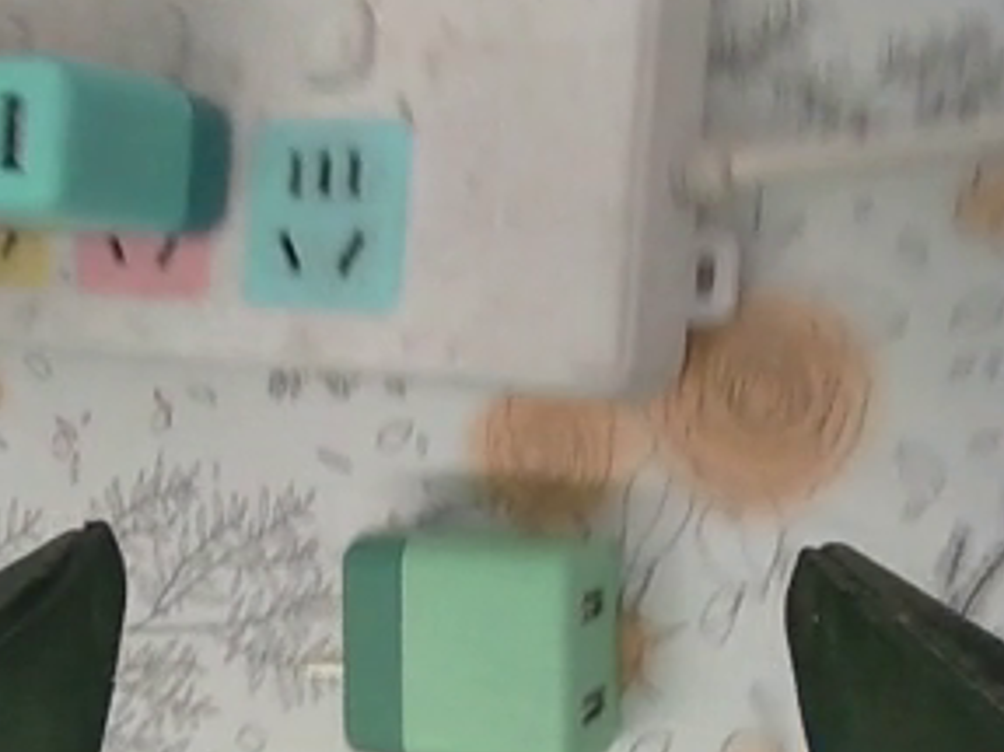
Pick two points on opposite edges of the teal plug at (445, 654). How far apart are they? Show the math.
True size ≈ 4.9 cm
Opposite edges: (344, 654), (617, 654)
Apparent size = 617 - 344 = 273 px
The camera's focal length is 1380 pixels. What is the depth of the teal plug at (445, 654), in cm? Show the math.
Depth = focal length * true size / apparent size = 1380 * 4.9 / 273 = 24.8 cm
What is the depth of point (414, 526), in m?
0.276
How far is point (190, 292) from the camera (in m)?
0.263
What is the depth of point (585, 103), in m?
0.226
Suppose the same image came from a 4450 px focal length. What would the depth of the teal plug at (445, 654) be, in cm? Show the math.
Depth = focal length * true size / apparent size = 4450 * 4.9 / 273 = 79.9 cm
